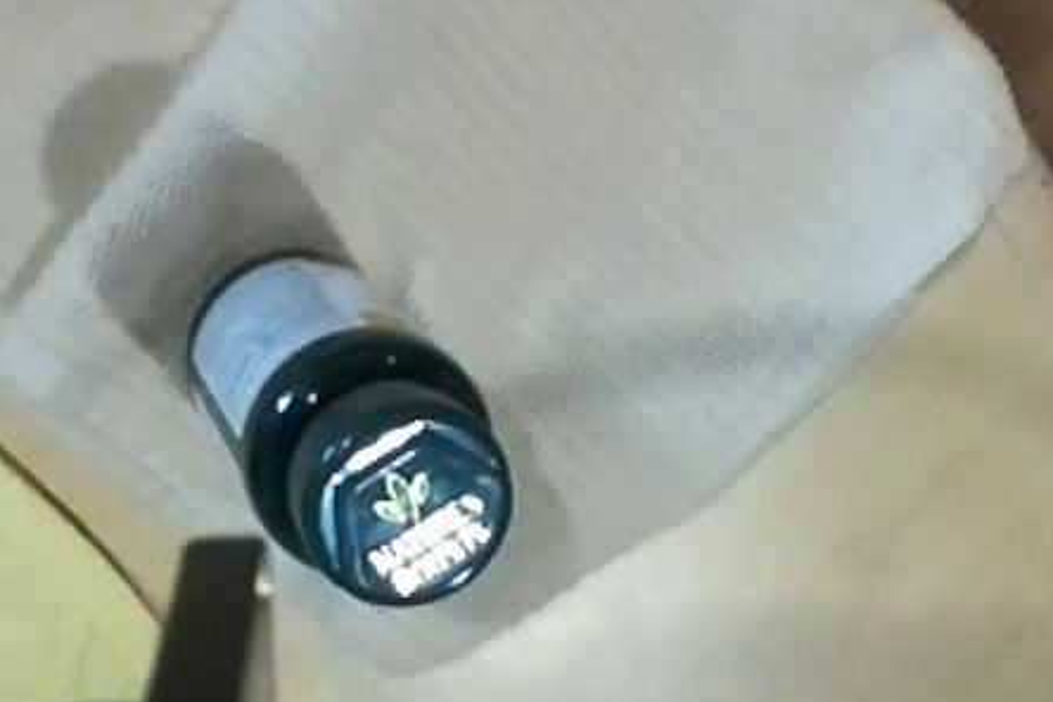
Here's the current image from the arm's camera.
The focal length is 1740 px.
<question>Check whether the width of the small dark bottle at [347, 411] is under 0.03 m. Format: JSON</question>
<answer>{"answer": false}</answer>
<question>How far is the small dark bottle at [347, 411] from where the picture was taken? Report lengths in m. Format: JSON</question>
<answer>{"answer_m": 0.315}</answer>
